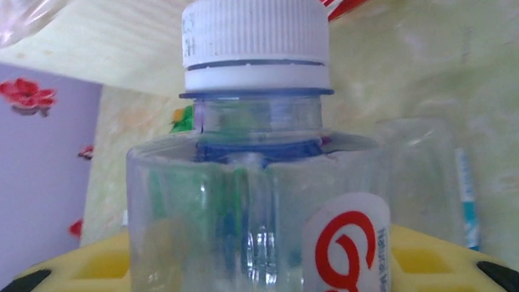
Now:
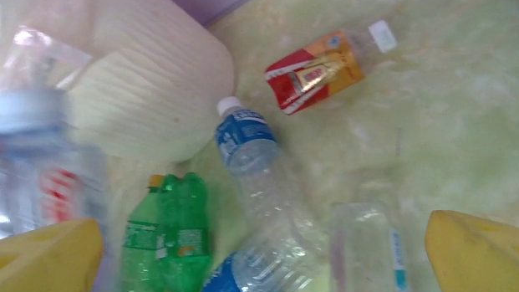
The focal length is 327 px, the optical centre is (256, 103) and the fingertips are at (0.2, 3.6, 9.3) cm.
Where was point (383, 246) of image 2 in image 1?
[444, 174]
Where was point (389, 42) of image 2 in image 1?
out of view
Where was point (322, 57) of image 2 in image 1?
out of view
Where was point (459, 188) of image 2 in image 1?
out of view
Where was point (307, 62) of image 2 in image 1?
out of view
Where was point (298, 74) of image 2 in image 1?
out of view
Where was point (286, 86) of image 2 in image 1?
out of view
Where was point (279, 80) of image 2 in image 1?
out of view
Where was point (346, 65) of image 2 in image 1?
out of view
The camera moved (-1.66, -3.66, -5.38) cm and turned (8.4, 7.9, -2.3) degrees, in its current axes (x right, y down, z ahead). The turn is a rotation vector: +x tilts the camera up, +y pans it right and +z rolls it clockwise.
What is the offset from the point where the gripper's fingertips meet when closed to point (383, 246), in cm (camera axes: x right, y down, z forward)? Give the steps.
Same point in image 1: (444, 174)
Lens distortion: small
Corrected for the turn = (444, 174) rotated by (-8.4, -7.9, 2.3) degrees = (391, 226)
Shift in y = 226 - 246 = -20 px
Pixels from centre = 226 - 103 = 123 px
Depth = (focal length × move down - pixels from centre × move ahead) / shift = (327 × (-3.66) - 123 × (-5.38)) / (-20) = (-1196.82 - (-661.74)) / (-20) = -535.08 / (-20) = 26.8 cm
Right of the camera = (x - centre x) × depth / focal length = (383 - 256) × 26.8 / 327 = 10.4 cm
Down from the camera = (y - centre y) × depth / focal length = (246 - 103) × 26.8 / 327 = 11.7 cm
Offset = (right, down, depth) - fingertips = (10.4, 11.7, 26.8) - (0.2, 3.6, 9.3) = (10.2, 8.1, 17.5) cm
Would closing now pinch that exact spot? no
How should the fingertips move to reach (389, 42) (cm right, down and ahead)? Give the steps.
Same point in image 1: out of view, so can't triangulate
Depth ≈ 31.1 cm
Right of the camera = (x - centre x) × depth / focal length = (389 - 256) × 31.1 / 327 = 12.6 cm
Down from the camera = (y - centre y) × depth / focal length = (42 - 103) × 31.1 / 327 = -5.8 cm
Offset = (right, down, depth) - fingertips = (12.6, -5.8, 31.1) - (0.2, 3.6, 9.3) = (12.4, -9.4, 21.8) cm
Would closing now pinch that exact spot? no
